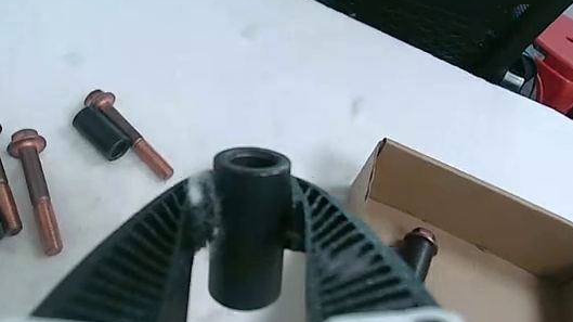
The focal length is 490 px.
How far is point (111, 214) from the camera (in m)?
0.273
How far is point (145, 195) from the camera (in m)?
0.286
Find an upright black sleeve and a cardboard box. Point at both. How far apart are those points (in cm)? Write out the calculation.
Upright black sleeve: at (247, 244), depth ≈ 11.7 cm
Cardboard box: at (487, 200), depth ≈ 30.2 cm
Difference in the image plane ≈ 14.2 cm
Depth difference = 30.2 - 11.7 = 18.5 cm
Total distance = √(difference in the image plane² + depth difference²) = √(14.2² + 18.5²) = 23.3 cm
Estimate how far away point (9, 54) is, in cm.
33.5
